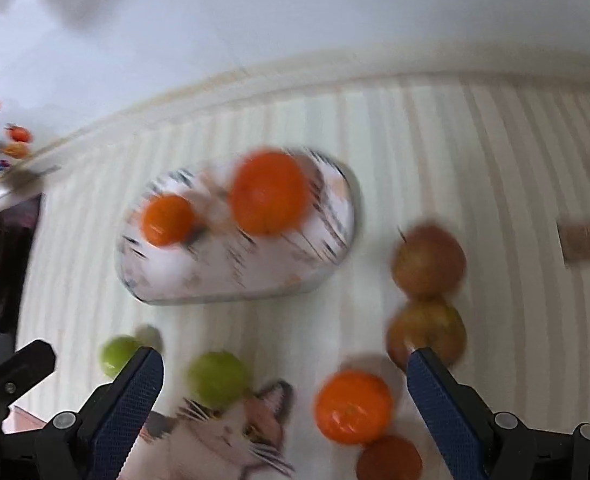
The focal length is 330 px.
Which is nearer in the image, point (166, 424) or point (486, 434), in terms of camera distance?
point (486, 434)

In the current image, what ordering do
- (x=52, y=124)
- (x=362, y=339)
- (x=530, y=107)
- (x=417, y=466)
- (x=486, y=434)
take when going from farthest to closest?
(x=52, y=124) > (x=530, y=107) > (x=362, y=339) > (x=417, y=466) > (x=486, y=434)

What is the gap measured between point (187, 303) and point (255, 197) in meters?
0.146

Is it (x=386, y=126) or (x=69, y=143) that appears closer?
(x=386, y=126)

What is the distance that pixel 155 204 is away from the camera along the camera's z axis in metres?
0.332

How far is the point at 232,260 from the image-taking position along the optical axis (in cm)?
33.8

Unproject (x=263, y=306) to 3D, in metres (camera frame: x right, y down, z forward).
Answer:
(-0.030, 0.064, 0.320)

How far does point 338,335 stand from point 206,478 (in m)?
0.200

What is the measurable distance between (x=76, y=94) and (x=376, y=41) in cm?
42.4

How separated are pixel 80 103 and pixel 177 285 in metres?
0.339

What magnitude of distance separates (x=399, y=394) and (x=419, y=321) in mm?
76

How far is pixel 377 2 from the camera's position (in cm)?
29.0

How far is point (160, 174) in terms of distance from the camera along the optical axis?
426 millimetres

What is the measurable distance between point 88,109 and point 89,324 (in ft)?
1.070

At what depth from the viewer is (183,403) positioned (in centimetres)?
30.4

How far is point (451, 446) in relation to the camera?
0.232ft

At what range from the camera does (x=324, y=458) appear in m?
0.252

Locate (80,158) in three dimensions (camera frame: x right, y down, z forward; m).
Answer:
(-0.389, -0.154, 0.509)

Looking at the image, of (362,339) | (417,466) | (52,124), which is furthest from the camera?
(52,124)

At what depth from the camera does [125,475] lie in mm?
284

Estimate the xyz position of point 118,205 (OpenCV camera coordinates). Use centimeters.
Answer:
(-25.1, -5.2, 43.1)

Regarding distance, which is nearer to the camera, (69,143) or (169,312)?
(169,312)

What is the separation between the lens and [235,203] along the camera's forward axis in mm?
294
